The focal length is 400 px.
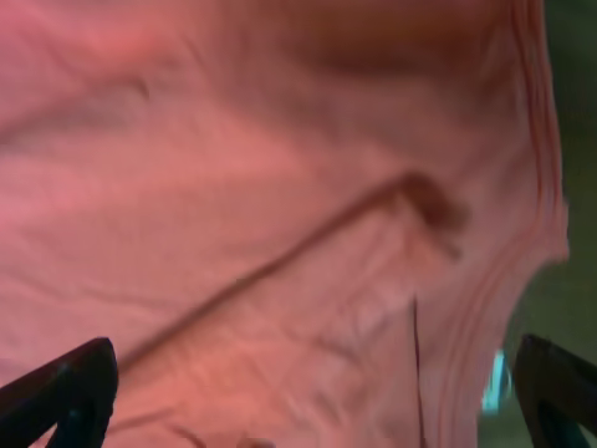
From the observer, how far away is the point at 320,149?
18.9 cm

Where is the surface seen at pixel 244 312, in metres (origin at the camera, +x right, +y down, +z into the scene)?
(-0.027, 0.045, 0.205)

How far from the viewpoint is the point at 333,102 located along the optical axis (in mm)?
185

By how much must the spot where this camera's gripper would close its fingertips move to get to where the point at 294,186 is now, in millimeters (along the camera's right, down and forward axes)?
(-5, -52, 98)

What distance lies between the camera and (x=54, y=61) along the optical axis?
0.597ft

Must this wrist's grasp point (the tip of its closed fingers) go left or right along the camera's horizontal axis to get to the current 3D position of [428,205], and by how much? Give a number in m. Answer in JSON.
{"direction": "right", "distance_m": 0.060}

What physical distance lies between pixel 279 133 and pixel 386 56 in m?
0.060

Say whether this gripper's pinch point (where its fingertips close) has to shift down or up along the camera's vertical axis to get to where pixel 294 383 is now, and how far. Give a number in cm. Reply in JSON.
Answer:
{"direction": "down", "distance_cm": 5.0}

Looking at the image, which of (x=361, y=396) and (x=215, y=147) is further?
(x=361, y=396)

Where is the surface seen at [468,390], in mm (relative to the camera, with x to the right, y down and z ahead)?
(92, 90, 214)

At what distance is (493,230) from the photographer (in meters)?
0.197

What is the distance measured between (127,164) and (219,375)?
0.115 meters

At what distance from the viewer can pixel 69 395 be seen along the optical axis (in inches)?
3.10

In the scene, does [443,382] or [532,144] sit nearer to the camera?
[532,144]

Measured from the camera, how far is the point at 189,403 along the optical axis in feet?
0.707

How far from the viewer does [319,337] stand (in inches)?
8.19

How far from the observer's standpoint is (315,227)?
0.197 metres

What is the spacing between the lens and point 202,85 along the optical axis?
0.184 m

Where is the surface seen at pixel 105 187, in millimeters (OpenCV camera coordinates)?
(-91, -17, 193)

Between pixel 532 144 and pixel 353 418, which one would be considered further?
pixel 353 418

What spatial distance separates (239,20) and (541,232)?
176mm

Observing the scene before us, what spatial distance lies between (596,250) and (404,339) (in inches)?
4.23

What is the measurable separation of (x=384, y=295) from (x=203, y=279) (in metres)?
0.091

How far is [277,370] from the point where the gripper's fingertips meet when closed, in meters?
0.125

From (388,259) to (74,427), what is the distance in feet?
0.489
